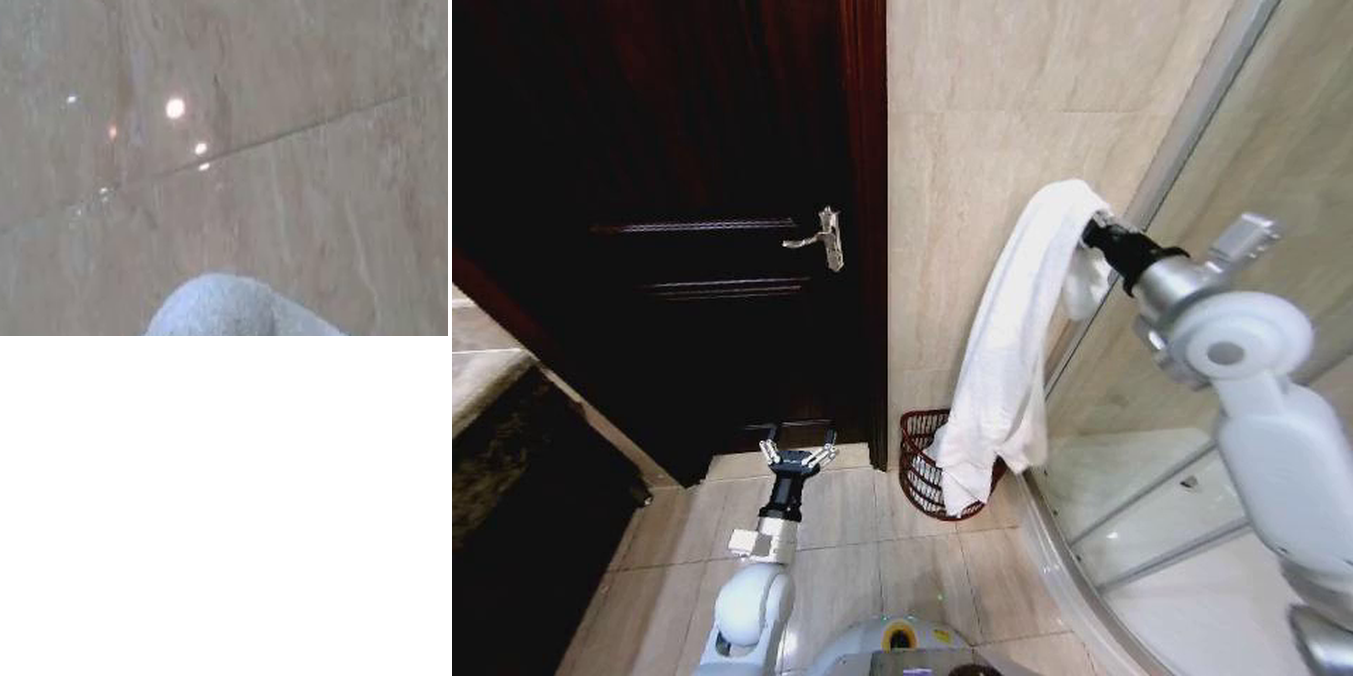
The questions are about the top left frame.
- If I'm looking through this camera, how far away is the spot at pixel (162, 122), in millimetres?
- about 377 millimetres
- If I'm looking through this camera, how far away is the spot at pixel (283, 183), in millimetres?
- about 360 millimetres
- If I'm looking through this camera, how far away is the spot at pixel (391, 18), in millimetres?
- about 365 millimetres
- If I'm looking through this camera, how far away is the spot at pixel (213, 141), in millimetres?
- about 370 millimetres
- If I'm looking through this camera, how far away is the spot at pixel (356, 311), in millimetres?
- about 343 millimetres
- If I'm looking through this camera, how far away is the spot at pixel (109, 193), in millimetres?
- about 376 millimetres
